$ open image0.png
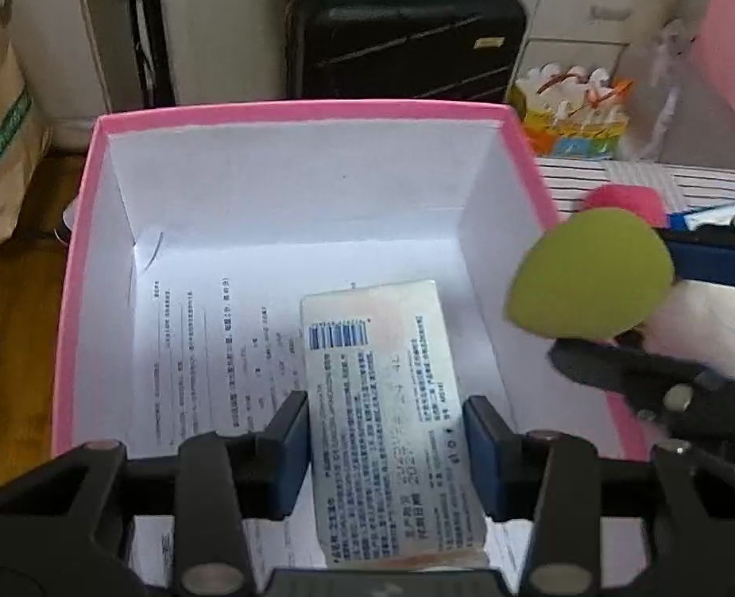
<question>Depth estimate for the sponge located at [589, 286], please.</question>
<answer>The sponge located at [589, 286] sits about 162 millimeters away.</answer>
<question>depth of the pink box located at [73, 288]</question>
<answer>I'd estimate 207 millimeters.</answer>
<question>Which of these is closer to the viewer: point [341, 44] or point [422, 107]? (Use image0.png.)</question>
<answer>Point [422, 107] is in front.</answer>
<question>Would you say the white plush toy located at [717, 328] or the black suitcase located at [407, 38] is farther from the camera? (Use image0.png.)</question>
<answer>the black suitcase</answer>
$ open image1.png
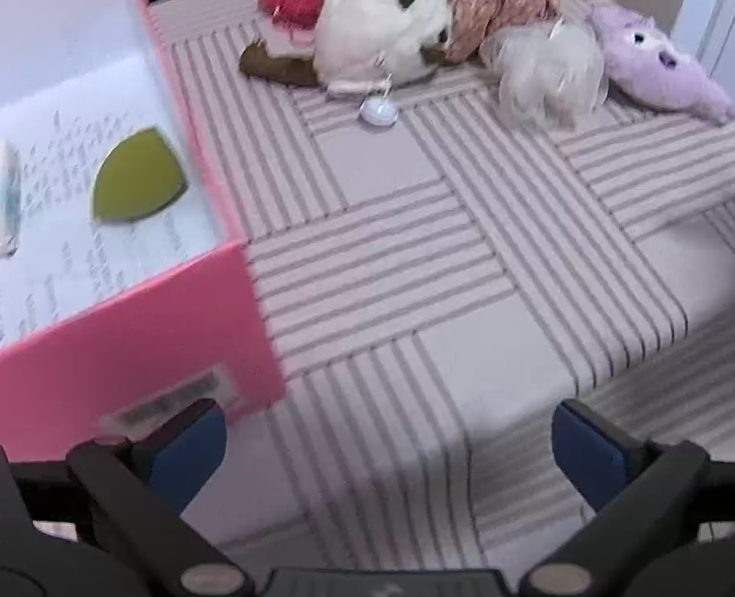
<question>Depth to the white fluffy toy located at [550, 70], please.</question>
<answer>The depth is 301 millimeters.</answer>
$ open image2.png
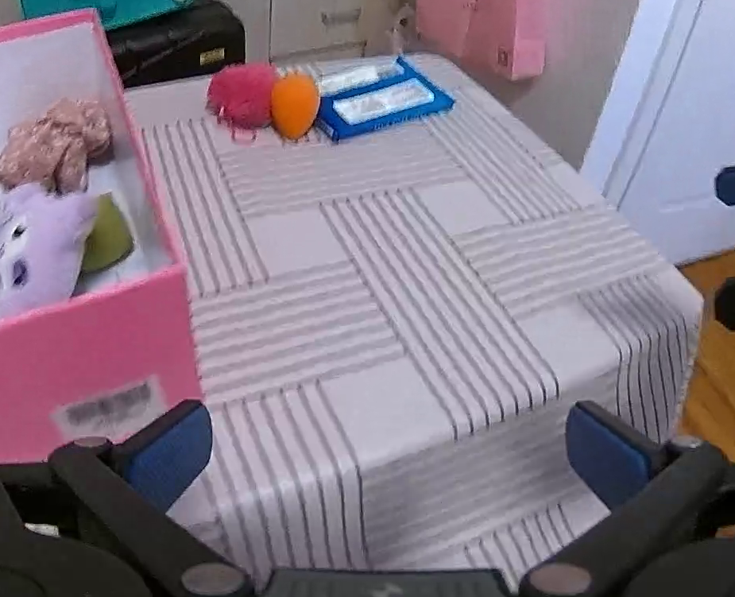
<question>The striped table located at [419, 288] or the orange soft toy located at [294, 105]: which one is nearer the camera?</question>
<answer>The striped table.</answer>
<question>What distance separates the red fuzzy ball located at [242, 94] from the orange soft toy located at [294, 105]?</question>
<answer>Approximately 45 millimeters.</answer>
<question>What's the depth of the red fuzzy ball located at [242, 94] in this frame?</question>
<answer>453 millimeters, roughly.</answer>
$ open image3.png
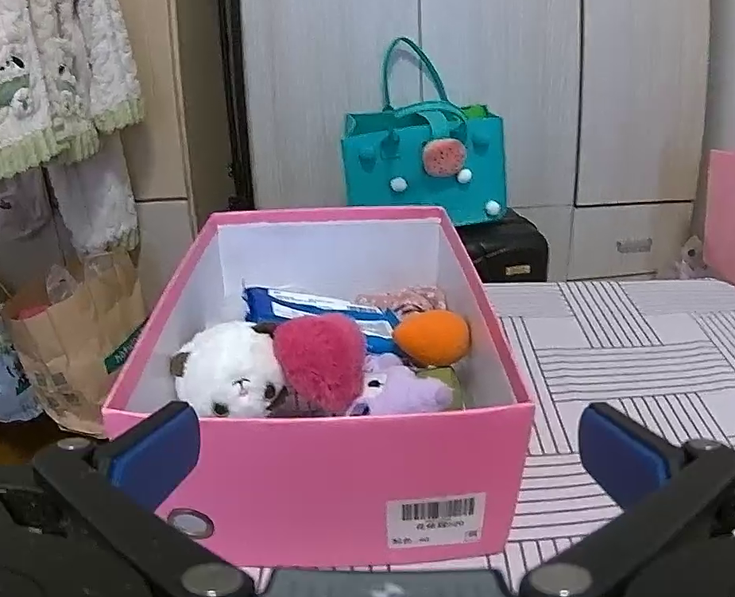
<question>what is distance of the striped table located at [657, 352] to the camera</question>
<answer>Somewhere near 495 millimeters.</answer>
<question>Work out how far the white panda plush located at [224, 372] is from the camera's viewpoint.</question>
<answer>The camera is 359 millimeters from the white panda plush located at [224, 372].</answer>
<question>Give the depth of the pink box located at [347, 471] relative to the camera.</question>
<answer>273 millimeters, roughly.</answer>
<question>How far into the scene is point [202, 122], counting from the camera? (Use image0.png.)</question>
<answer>About 267 millimeters from the camera.</answer>
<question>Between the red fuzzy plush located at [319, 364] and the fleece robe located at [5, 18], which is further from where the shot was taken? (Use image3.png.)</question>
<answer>The fleece robe, by depth.</answer>
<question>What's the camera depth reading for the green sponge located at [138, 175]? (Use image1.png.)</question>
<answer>282 millimeters.</answer>
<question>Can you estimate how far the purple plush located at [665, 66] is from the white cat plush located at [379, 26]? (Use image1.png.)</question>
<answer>Looks like 181 millimeters.</answer>
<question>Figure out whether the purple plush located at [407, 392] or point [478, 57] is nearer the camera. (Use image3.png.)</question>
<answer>That would be the purple plush located at [407, 392].</answer>
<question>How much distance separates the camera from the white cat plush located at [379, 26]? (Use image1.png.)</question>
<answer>300 millimeters.</answer>
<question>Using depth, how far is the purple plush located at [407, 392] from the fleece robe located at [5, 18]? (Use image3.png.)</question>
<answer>About 907 millimeters, straight-line.</answer>
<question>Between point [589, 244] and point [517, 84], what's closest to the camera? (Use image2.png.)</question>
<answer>Closer: point [589, 244]</answer>
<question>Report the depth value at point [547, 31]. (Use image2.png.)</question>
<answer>That's 962 millimeters.</answer>
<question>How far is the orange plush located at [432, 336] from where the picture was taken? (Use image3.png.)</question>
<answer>The orange plush located at [432, 336] sits about 404 millimeters away.</answer>
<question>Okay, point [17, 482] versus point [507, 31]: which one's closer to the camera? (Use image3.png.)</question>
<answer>Point [17, 482] is nearer.</answer>
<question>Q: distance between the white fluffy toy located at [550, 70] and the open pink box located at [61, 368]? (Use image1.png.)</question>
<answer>Best guess: 281 millimeters.</answer>
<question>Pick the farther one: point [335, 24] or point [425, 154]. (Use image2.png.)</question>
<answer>Point [335, 24], I'd say.</answer>
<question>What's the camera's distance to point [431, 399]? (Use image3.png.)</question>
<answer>That's 352 millimeters.</answer>
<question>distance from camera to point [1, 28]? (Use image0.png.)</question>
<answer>824 millimeters, roughly.</answer>
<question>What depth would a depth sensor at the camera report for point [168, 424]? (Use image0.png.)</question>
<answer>Estimated at 289 millimeters.</answer>
